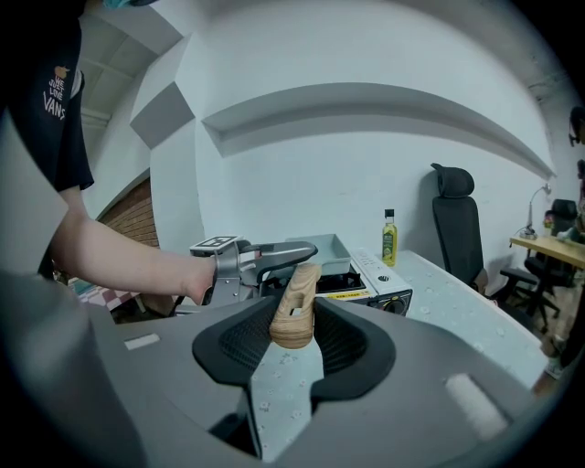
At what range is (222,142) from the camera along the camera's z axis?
0.593 metres

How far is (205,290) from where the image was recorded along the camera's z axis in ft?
0.459

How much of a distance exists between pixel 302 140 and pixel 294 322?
2.170ft

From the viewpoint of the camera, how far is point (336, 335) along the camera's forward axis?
7.3 centimetres

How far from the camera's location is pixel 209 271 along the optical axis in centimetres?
15.0

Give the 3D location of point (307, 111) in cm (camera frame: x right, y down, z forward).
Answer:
(6.3, -56.0, 51.2)

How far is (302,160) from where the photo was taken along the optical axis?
56.5cm

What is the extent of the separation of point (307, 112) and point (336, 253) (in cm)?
62.9

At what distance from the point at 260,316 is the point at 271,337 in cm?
2.8

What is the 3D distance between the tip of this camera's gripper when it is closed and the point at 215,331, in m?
0.061

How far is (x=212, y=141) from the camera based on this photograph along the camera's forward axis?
1.770 feet

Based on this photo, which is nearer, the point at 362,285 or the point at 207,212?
the point at 362,285

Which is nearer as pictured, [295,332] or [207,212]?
[295,332]

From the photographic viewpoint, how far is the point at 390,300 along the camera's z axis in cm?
19.9

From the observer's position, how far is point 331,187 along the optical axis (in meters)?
0.572

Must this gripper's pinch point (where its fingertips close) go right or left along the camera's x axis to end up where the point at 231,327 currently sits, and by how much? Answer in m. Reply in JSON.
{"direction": "left", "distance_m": 0.026}

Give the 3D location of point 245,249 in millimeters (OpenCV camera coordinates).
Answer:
(-64, 23, 176)

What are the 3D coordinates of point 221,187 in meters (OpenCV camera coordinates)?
(-0.352, -0.219, 0.612)

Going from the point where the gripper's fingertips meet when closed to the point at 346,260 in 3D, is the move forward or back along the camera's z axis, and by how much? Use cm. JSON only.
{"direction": "forward", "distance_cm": 12.9}

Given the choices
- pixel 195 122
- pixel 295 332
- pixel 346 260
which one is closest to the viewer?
pixel 295 332

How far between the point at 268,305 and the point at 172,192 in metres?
0.728

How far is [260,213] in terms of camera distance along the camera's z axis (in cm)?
63.8

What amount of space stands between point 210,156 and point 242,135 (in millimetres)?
187

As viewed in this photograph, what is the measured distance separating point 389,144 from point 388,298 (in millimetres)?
654

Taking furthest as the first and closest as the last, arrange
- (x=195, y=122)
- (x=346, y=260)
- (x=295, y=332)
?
(x=195, y=122) → (x=346, y=260) → (x=295, y=332)

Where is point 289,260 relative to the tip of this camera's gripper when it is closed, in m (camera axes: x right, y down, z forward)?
(0.002, -0.019, 0.055)

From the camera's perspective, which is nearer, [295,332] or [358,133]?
[295,332]
